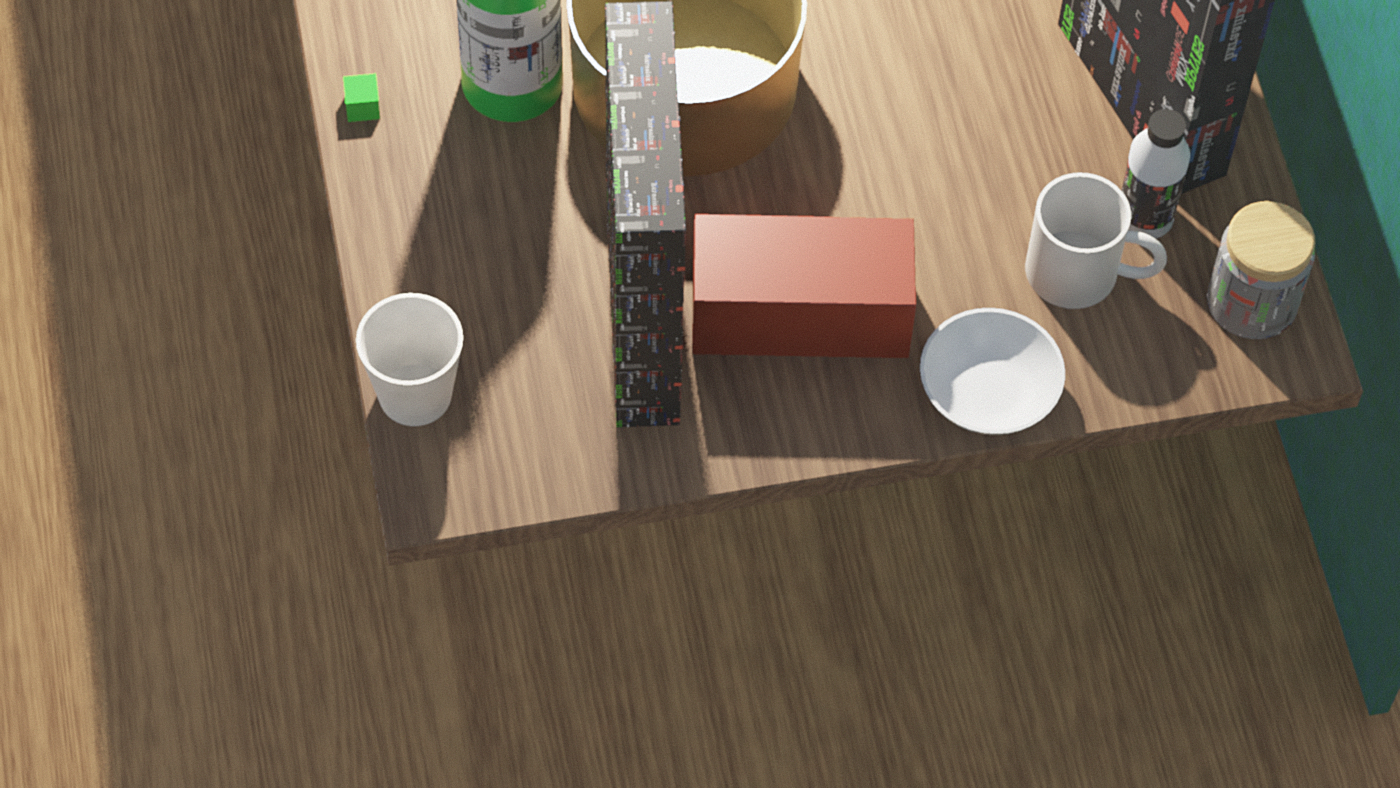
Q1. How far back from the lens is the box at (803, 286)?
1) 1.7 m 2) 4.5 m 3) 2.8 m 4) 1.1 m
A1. 3)

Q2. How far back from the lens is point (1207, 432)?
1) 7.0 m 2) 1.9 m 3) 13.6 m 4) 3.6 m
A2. 4)

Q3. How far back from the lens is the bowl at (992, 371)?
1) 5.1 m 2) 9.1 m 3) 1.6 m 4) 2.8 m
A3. 4)

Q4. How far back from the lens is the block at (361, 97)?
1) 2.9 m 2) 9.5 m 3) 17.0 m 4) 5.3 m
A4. 1)

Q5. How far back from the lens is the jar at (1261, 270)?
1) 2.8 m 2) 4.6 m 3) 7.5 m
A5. 1)

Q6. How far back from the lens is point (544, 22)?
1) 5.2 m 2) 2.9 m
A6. 2)

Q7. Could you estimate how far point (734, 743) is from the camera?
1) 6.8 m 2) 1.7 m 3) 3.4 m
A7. 3)

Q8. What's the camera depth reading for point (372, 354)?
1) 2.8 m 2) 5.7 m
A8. 1)

